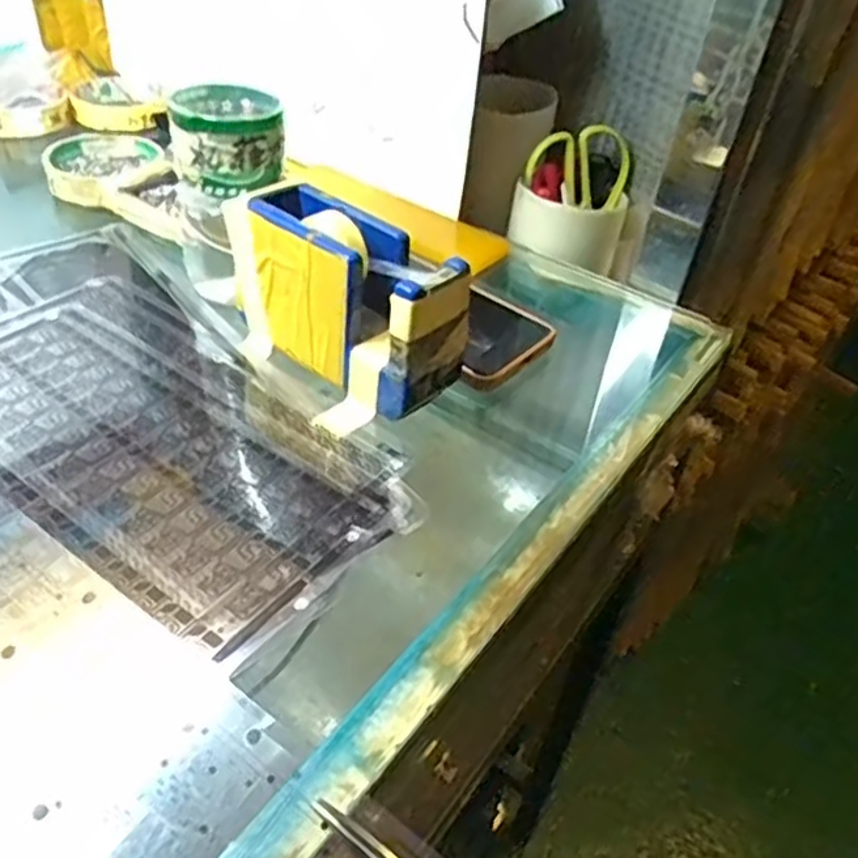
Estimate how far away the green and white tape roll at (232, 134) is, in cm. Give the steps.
Edge pixels: (169, 143), (284, 143)
Actual size ≈ 6.4 cm
Apparent size = 284 - 169 = 115 px
Focal length ≈ 770 px
Distance from the camera = focal length · actual size / apparent size = 770 · 6.4 / 115 = 42.9 cm
